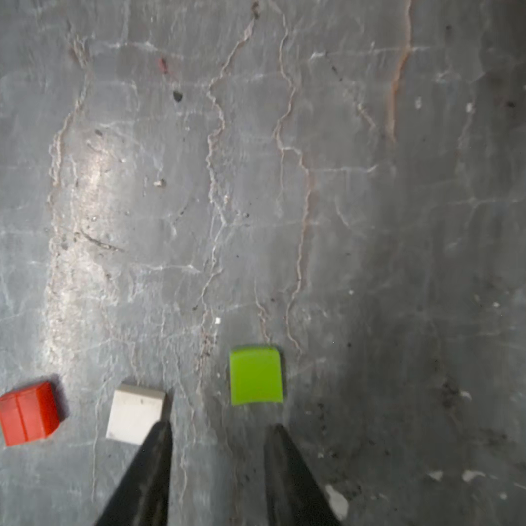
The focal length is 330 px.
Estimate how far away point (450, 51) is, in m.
0.122
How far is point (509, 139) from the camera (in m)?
0.123
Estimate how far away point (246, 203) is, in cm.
12.3
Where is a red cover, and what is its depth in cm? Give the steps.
Position in the image: (27, 413)
Edges: (23, 387), (37, 439)
Size in the image = sqrt((37 - 23)**2 + (439 - 387)**2) = 54 px
Physical size ~ 1.8 cm
Distance = focal length * physical size / size in the image = 330 * 1.8 / 54 = 11.0 cm
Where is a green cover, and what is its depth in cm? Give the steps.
Position in the image: (256, 375)
Edges: (229, 376), (284, 373)
Size in the image = sqrt((284 - 229)**2 + (376 - 373)**2) = 55 px
Physical size ~ 2.0 cm
Distance = focal length * physical size / size in the image = 330 * 2.0 / 55 = 12.0 cm
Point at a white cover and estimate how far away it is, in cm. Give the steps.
Position in the image: (136, 411)
Edges: (110, 410), (159, 420)
Size in the image = sqrt((159 - 110)**2 + (420 - 410)**2) = 50 px
Physical size ~ 1.7 cm
Distance = focal length * physical size / size in the image = 330 * 1.7 / 50 = 11.2 cm
